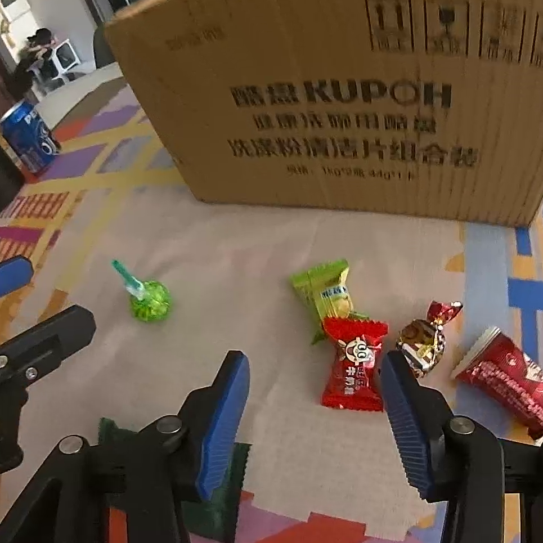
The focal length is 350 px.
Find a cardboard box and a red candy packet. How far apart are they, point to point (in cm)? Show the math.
Cardboard box: at (355, 102), depth ≈ 13.7 cm
Red candy packet: at (355, 371), depth ≈ 14.0 cm
Difference across the image ≈ 11.4 cm
Depth difference = 14.0 - 13.7 = 0.3 cm
Total distance = sqrt(difference across the image^2 + depth difference^2) = sqrt(11.4^2 + 0.3^2) = 11.4 cm
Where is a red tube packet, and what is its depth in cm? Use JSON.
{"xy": [517, 387], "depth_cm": 11.7}
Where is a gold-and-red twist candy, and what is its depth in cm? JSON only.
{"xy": [425, 337], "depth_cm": 14.0}
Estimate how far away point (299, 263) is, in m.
0.194
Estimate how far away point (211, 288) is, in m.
0.196
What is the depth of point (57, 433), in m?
0.156
